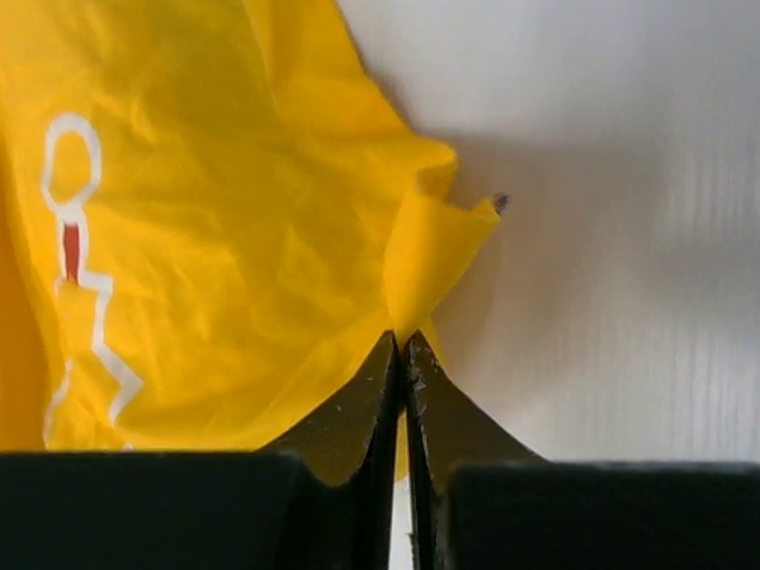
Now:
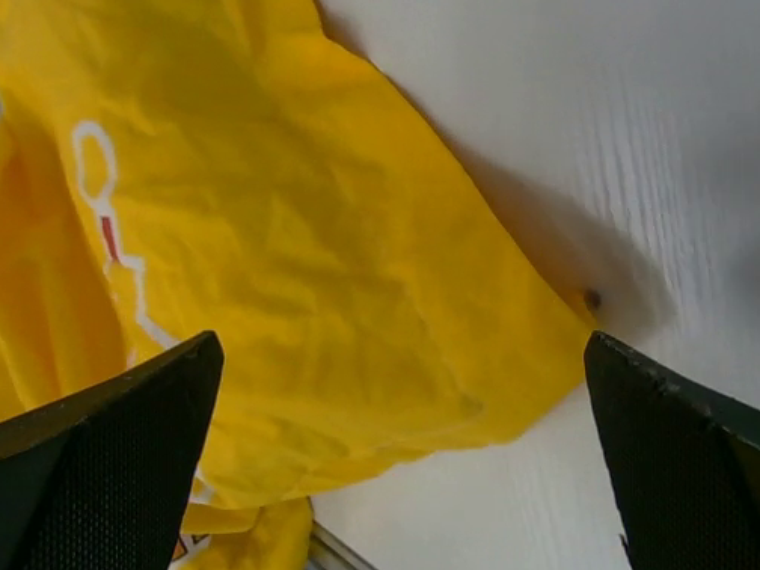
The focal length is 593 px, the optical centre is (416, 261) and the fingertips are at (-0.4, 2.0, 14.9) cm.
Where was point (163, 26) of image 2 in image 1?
[185, 34]
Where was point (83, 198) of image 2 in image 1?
[45, 200]
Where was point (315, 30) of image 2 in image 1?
[352, 79]
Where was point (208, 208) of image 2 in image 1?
[209, 234]
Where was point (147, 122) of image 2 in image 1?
[148, 129]
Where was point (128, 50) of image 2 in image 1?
[139, 48]
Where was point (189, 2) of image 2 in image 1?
[214, 11]
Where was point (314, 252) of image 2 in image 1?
[330, 296]
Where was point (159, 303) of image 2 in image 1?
[125, 333]
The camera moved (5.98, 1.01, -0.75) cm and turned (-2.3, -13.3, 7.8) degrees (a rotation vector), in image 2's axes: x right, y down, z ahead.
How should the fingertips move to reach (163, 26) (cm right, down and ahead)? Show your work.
In image 1: (185, 34)
Lens distortion: small
With the camera's turn undone = (185, 34) rotated by (2.3, 13.3, -7.8) degrees = (302, 45)
Shift in x = 302 - 163 = 139 px
Pixels from centre = 302 - 416 = -114 px
Depth = (focal length * move right - pixels from centre * move ahead) / shift = (593 * 5.98 - (-114) * (-0.75)) / 139 = (3546.14 - 85.5) / 139 = 3460.64 / 139 = 24.9 cm
Right of the camera ≈ -10.7 cm
Down from the camera ≈ -10.0 cm
From the fingertips = (right, down, depth) - fingertips = (-10.7, -10.0, 24.9) - (-0.4, 2.0, 14.9) = (-10.3, -12.0, 10.0) cm
Between the fingers? no
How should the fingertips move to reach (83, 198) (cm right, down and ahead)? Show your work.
In image 1: (45, 200)
Lens distortion: small
With the camera's turn undone = (45, 200) rotated by (2.3, 13.3, -7.8) degrees = (208, 221)
Shift in x = 208 - 83 = 125 px
Pixels from centre = 208 - 416 = -208 px
Depth = (focal length * move right - pixels from centre * move ahead) / shift = (593 * 5.98 - (-208) * (-0.75)) / 125 = (3546.14 - 156) / 125 = 3390.14 / 125 = 27.1 cm
Right of the camera ≈ -15.4 cm
Down from the camera ≈ -2.9 cm
From the fingertips = (right, down, depth) - fingertips = (-15.4, -2.9, 27.1) - (-0.4, 2.0, 14.9) = (-15.0, -4.9, 12.2) cm
Between the fingers? no
